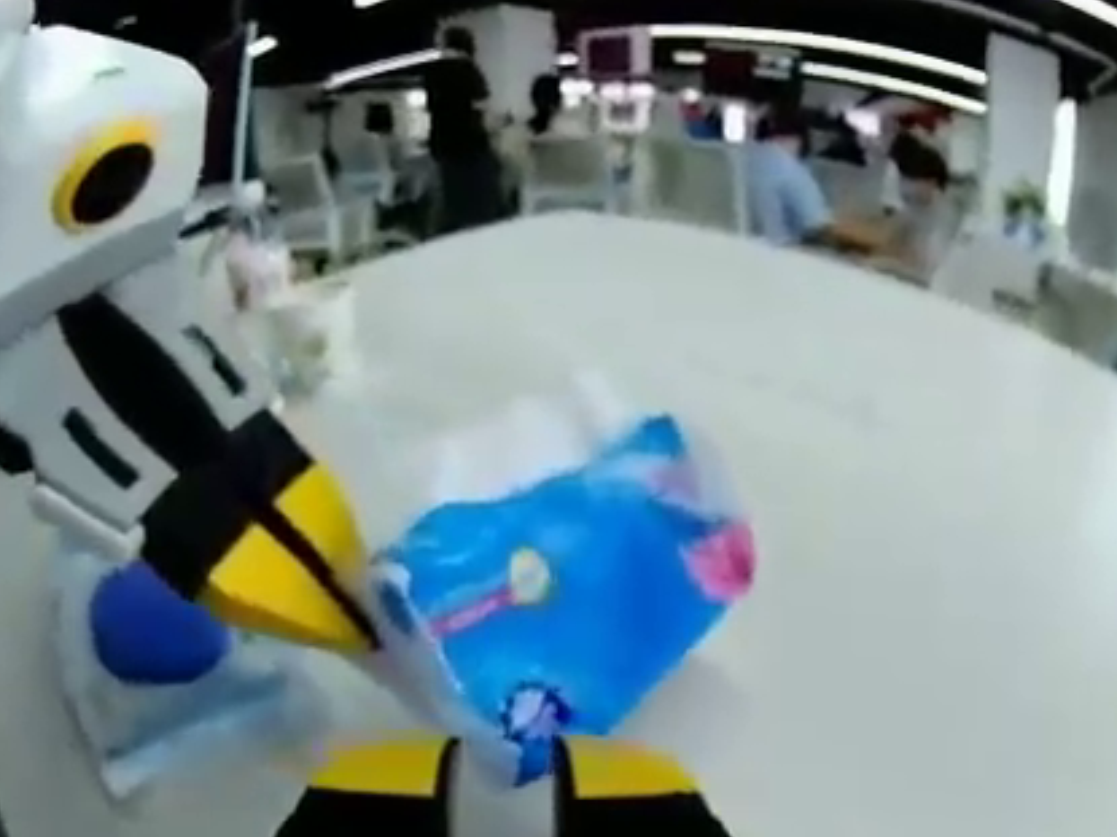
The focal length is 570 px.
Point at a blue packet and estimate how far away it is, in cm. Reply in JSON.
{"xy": [542, 604], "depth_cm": 15.2}
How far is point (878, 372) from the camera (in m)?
0.45
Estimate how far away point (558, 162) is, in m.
2.58
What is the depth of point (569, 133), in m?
2.50
